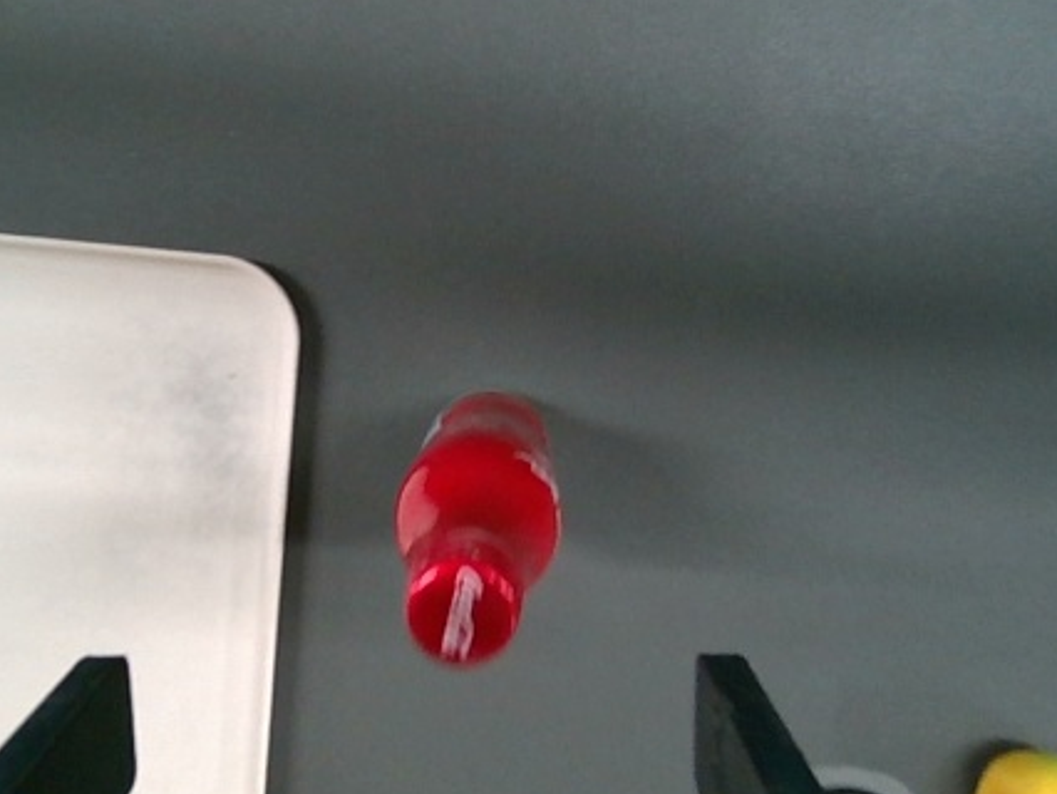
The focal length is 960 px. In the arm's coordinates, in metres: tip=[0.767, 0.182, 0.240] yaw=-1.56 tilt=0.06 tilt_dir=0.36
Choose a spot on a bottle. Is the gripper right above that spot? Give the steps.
Bottle: pixel (477, 504)
Spot straight below the gripper: (431, 540)
Error right in the picture ≈ 0.011 m
Error up in the picture ≈ 0.003 m
Picture right, in the arm's axes = (cos(yaw), sin(yaw)) = (cos(-1.56), sin(-1.56)) = (0.011, -1.000)
Picture up, in the arm's axes = (-sin(yaw), cos(yaw)) = (1.000, 0.011)
Move = error right × picture right + error up × picture up = 0.011 × (0.011, -1.000) + 0.003 × (1.000, 0.011) = (0.003, -0.011) m
Target = tip + move = (0.767, 0.182) + (0.003, -0.011) = (0.770, 0.171) m
Length of the move = √(0.003² + (-0.011)²) = 0.011 m
Lined up (within 0.02 m)? 0.011 < 0.02, so yes
